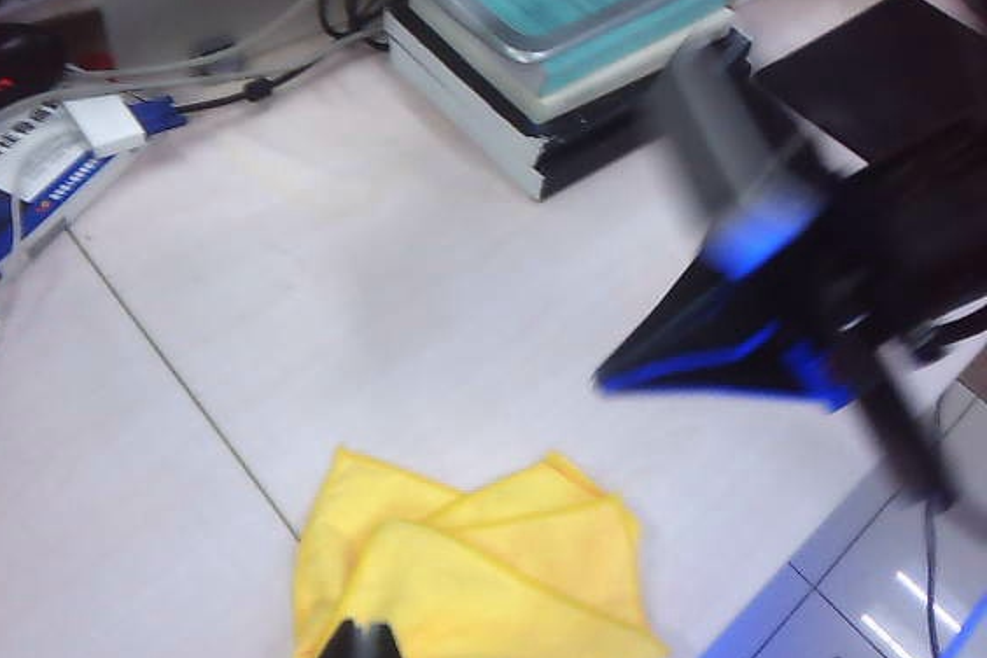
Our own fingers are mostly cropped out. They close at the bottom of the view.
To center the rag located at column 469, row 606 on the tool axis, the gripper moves 2.3 cm to the right and 29.2 cm down.
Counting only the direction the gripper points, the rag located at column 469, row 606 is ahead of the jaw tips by 25.9 cm.
